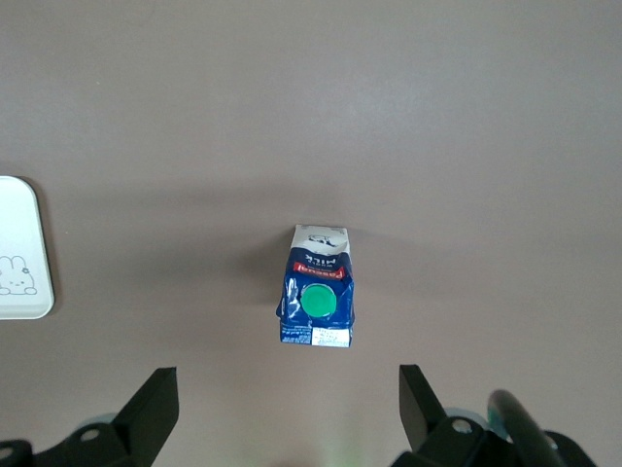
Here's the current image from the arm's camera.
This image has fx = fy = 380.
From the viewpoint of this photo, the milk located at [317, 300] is 14 in away.
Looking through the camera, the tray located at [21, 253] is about 22 in away.
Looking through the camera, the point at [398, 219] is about 22 in away.
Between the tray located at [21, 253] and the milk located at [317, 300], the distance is 19 in.
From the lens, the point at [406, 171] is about 21 in away.
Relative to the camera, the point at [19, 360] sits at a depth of 24 in.
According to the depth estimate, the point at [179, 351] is 24 in from the camera.
